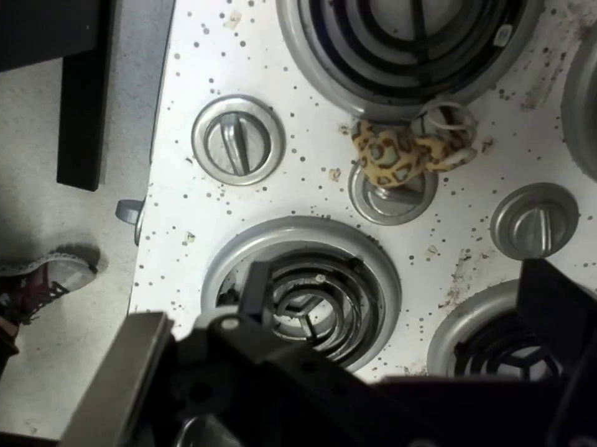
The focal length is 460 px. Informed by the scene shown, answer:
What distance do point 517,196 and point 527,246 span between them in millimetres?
40

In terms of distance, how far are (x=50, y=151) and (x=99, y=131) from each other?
0.368 ft

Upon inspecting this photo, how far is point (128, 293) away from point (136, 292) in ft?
2.407

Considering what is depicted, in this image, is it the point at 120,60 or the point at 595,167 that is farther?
the point at 120,60

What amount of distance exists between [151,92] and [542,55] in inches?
27.65

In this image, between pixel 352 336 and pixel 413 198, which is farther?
pixel 352 336

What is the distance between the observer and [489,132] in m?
0.270

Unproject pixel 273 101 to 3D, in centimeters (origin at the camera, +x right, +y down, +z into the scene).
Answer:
(-1.4, -7.0, 26.3)

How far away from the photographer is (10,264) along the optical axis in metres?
0.964

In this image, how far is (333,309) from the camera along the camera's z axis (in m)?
0.313

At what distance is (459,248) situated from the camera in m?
0.306

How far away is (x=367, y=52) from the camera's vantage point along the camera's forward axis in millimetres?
238

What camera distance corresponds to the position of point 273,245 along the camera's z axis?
11.66 inches

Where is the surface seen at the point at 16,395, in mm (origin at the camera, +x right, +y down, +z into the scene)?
(-682, 419, 1140)

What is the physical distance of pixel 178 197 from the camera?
289 millimetres

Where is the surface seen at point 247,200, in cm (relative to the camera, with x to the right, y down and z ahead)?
(-3.2, -1.5, 29.0)

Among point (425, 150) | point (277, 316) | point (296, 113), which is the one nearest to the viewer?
point (425, 150)

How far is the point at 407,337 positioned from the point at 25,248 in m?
0.883

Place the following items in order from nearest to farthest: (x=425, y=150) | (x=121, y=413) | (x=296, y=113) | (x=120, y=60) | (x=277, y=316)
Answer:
(x=121, y=413)
(x=425, y=150)
(x=296, y=113)
(x=277, y=316)
(x=120, y=60)

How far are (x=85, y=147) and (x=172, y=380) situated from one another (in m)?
0.839

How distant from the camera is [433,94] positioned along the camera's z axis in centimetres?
24.5

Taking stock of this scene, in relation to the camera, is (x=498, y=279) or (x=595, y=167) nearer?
(x=595, y=167)

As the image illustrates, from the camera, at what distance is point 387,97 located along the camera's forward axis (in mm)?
247
